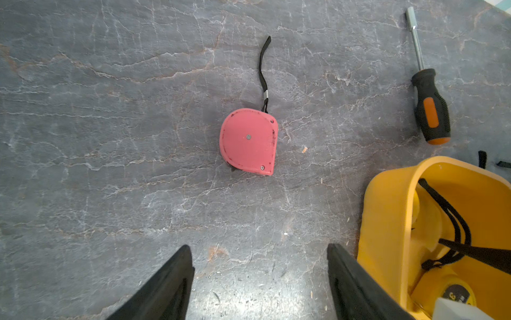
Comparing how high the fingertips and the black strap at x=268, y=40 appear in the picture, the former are lower.
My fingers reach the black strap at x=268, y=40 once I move 0 inches right, 4 inches up and 7 inches forward.
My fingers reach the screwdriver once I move 9 inches right, 1 inch up and 7 inches forward.
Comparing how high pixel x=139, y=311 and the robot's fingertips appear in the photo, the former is lower.
